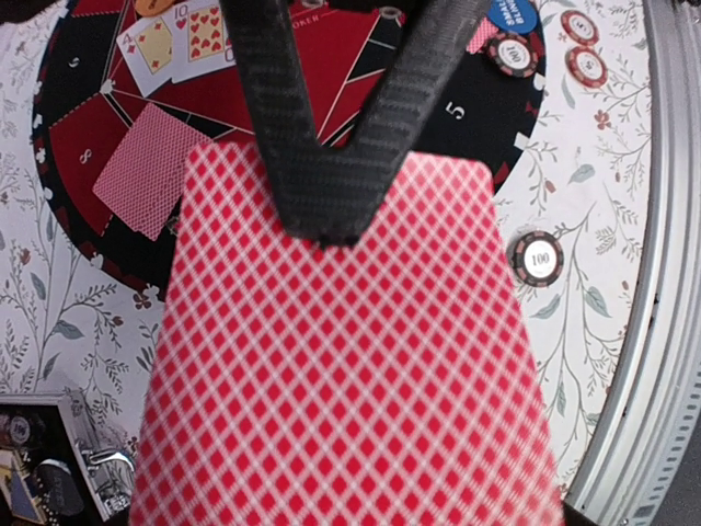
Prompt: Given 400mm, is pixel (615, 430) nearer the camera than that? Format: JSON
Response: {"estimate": true}

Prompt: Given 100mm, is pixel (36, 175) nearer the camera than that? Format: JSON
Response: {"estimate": false}

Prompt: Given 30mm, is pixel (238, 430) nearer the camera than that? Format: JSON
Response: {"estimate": false}

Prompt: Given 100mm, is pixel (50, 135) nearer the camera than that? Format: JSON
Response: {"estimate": false}

